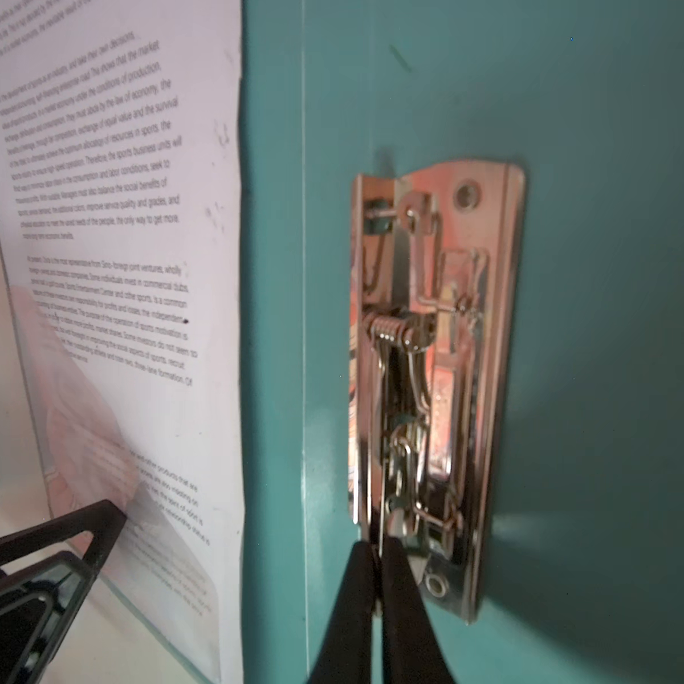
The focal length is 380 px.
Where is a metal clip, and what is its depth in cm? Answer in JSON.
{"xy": [434, 222], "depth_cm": 8.0}
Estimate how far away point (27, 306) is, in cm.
22.0
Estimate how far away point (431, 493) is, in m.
0.09
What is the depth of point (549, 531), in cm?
8.1
